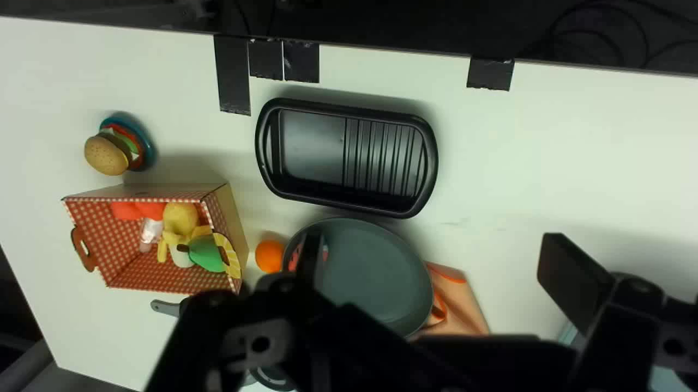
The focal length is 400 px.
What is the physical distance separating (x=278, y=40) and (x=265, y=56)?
0.093ft

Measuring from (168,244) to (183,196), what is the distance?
0.16 meters

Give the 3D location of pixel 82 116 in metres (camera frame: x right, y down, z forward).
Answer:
(-0.447, -0.135, 0.668)

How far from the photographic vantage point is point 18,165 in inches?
30.07

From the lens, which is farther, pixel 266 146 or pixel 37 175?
pixel 37 175

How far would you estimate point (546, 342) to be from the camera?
9.4 centimetres

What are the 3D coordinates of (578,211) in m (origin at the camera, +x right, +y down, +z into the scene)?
(0.303, 0.019, 0.532)

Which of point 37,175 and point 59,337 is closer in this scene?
point 37,175

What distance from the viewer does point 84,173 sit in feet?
2.39

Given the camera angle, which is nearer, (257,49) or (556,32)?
(257,49)

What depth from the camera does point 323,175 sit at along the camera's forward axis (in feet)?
1.97

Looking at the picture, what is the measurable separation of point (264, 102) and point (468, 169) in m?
0.30

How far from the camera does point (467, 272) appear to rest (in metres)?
0.62

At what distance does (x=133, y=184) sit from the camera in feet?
2.29

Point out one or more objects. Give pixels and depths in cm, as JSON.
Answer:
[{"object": "orange", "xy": [269, 255], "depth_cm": 65.3}, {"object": "basket", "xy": [196, 280], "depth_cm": 69.7}, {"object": "duck", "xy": [179, 219], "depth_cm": 64.1}]

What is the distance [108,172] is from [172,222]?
123 millimetres

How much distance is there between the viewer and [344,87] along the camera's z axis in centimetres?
53.2

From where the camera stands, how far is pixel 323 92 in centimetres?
54.3
